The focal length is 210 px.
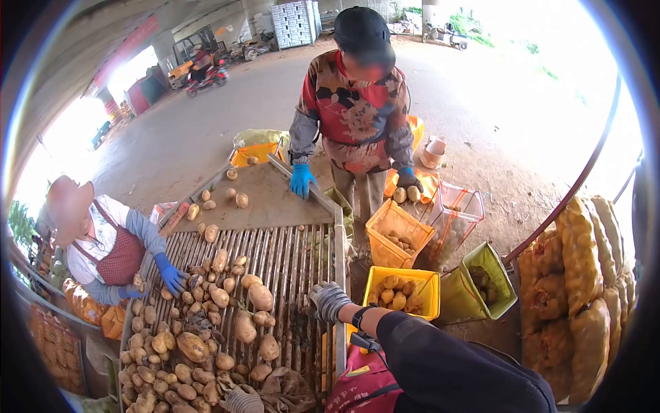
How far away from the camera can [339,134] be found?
80.0 centimetres

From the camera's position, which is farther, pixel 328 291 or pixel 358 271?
pixel 358 271

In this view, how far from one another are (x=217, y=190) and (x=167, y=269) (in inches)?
19.19

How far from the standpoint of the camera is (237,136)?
2.291 m

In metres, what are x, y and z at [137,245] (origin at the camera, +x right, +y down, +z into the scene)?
(-0.870, 0.151, 0.665)

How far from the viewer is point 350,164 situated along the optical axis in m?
0.915

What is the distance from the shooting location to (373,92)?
25.87 inches

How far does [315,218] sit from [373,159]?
14.38 inches

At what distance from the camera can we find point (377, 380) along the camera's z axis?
1.096 feet

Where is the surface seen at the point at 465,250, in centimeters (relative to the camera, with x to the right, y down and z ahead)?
(103.7, 28.8, 132.0)

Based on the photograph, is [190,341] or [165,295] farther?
[165,295]

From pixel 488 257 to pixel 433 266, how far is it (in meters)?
0.466

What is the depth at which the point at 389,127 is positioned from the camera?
0.804 metres

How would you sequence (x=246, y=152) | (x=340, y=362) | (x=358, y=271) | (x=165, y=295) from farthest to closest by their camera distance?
(x=358, y=271)
(x=246, y=152)
(x=165, y=295)
(x=340, y=362)

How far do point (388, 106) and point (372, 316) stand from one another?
68.7 cm

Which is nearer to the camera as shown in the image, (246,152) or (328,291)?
(328,291)

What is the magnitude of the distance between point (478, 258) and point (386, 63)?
948mm

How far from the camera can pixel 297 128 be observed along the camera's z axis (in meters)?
0.798

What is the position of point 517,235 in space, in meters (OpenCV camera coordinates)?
(1.643, 0.202, 1.256)

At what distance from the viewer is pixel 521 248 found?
3.368ft

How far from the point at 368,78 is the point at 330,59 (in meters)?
0.173

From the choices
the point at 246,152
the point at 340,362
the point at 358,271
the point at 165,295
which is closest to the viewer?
the point at 340,362

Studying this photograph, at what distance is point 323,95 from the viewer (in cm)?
69.4
